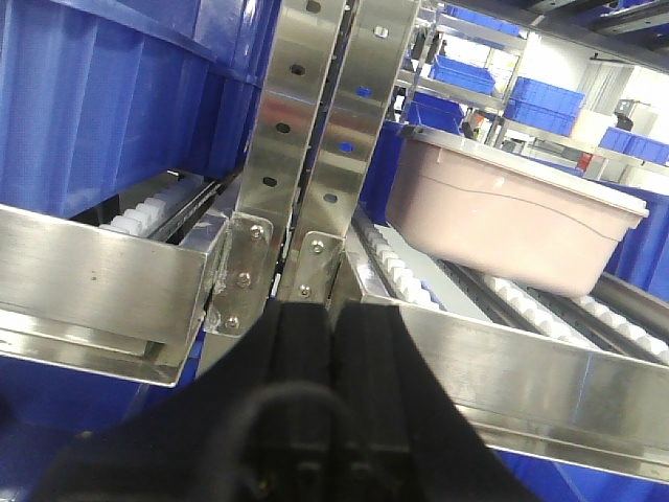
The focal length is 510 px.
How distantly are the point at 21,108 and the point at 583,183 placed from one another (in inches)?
23.49

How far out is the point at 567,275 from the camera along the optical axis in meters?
0.690

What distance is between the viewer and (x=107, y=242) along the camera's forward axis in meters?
0.324

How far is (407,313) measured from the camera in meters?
0.377

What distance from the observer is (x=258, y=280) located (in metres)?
0.477

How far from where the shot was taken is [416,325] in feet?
1.245

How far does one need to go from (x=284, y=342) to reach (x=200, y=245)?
10.55 inches

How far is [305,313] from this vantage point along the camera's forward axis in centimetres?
10.8

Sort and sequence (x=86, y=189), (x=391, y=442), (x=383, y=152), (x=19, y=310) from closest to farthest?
(x=391, y=442), (x=19, y=310), (x=86, y=189), (x=383, y=152)

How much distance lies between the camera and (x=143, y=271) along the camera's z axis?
33.1 centimetres

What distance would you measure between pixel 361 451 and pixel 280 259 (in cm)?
42.5

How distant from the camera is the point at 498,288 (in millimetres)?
646

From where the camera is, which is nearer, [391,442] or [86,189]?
[391,442]

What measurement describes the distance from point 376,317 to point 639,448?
0.438 m

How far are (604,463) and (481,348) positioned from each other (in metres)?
0.168

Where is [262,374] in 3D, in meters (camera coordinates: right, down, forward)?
(-0.009, 0.024, 0.084)

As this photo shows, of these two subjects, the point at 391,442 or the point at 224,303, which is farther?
the point at 224,303

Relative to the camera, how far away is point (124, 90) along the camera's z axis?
1.405 ft

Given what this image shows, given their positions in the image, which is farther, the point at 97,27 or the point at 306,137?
the point at 306,137

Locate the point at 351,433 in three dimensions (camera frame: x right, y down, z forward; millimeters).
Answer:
(4, 30, 75)

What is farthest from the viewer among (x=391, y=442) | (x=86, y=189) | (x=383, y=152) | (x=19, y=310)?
(x=383, y=152)

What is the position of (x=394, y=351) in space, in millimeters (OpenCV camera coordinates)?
(14, 23, 94)

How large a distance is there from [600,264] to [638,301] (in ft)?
0.395
